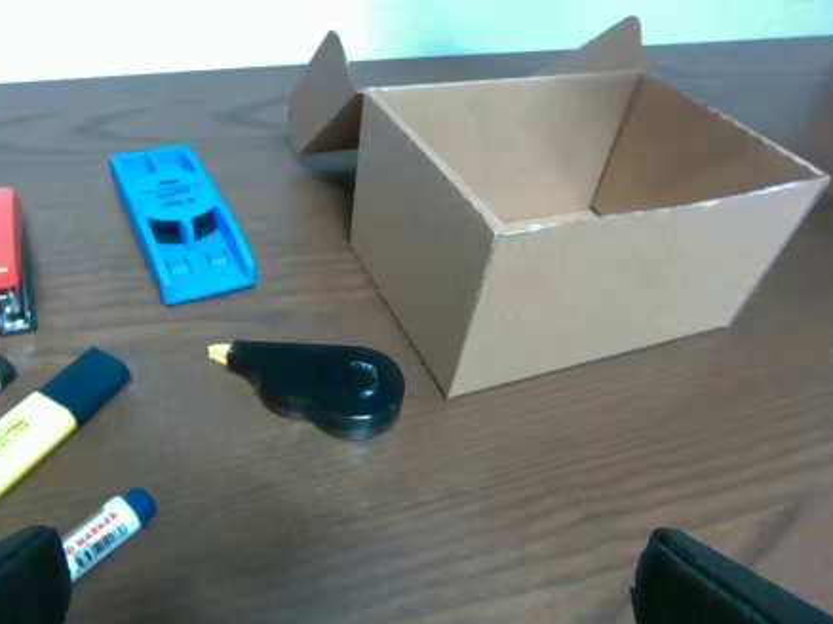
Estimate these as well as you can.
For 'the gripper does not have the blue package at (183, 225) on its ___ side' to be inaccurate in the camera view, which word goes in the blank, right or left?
left
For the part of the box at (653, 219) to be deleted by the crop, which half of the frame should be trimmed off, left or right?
right
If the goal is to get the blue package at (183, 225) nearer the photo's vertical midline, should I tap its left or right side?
left
